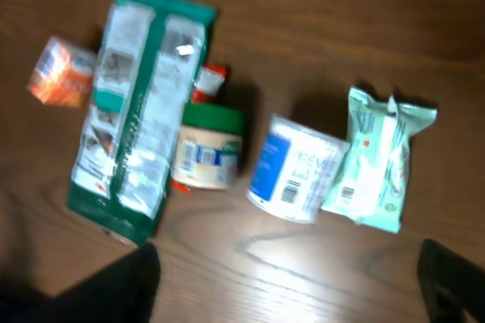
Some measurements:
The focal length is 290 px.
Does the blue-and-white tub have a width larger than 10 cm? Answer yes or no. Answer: no
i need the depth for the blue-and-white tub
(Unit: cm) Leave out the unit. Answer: 25.2
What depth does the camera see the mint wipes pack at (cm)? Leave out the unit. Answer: 27.6
